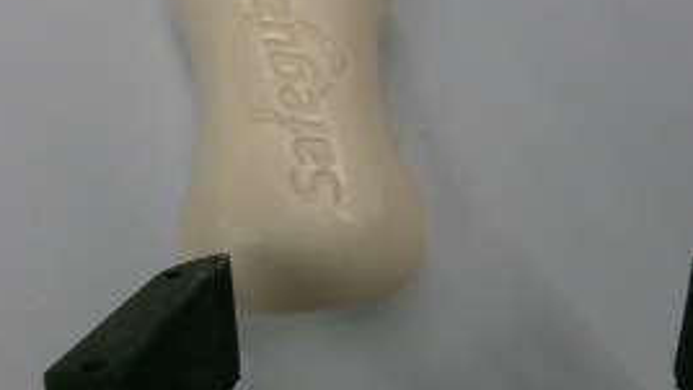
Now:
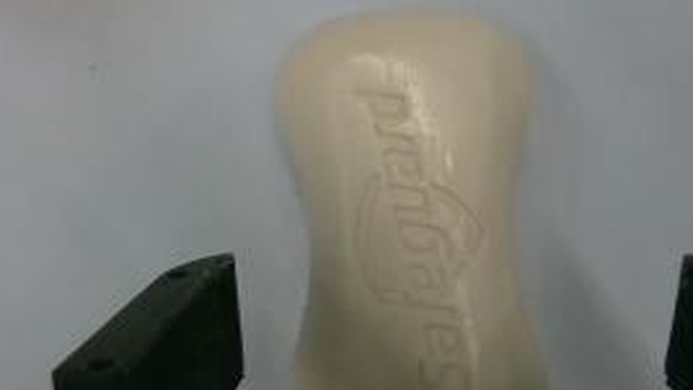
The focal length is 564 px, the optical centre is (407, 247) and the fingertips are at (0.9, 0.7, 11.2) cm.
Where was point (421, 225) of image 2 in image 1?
[289, 54]
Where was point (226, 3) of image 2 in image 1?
out of view
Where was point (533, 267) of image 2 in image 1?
[413, 138]
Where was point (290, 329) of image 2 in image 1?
[181, 172]
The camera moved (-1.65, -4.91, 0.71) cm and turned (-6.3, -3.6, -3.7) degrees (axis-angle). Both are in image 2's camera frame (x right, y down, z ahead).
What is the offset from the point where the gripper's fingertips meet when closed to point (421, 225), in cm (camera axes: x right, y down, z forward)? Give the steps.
Match in image 1: (289, 54)
Lens distortion: small
Without the rotation = (289, 54) rotated by (6.3, 3.6, 3.7) degrees = (336, -22)
Disparity in y = -22 - 225 = -247 px
Pixels from centre = -22 - 247 = -269 px
Depth = (focal length * move down - pixels from centre * move ahead) / disparity = (564 * (-4.91) - (-269) * 0.71) / (-247) = (-2769.24 - (-190.99)) / (-247) = -2578.25 / (-247) = 10.4 cm
Right of the camera = (x - centre x) * depth / focal length = (421 - 407) * 10.4 / 564 = 0.3 cm
Down from the camera = (y - centre y) * depth / focal length = (225 - 247) * 10.4 / 564 = -0.4 cm
Offset = (right, down, depth) - fingertips = (0.3, -0.4, 10.4) - (0.9, 0.7, 11.2) = (-0.6, -1.1, -0.8) cm
Between the fingers? maybe
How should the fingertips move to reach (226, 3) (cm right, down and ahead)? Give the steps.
Match in image 1: out of view, so can't triangulate
Depth by eye ~ 13.4 cm
Right of the camera = (x - centre x) * depth / focal length = (226 - 407) * 13.4 / 564 = -4.3 cm
Down from the camera = (y - centre y) * depth / focal length = (3 - 247) * 13.4 / 564 = -5.8 cm
Offset = (right, down, depth) - fingertips = (-4.3, -5.8, 13.4) - (0.9, 0.7, 11.2) = (-5.2, -6.5, 2.2) cm
Between the fingers? no
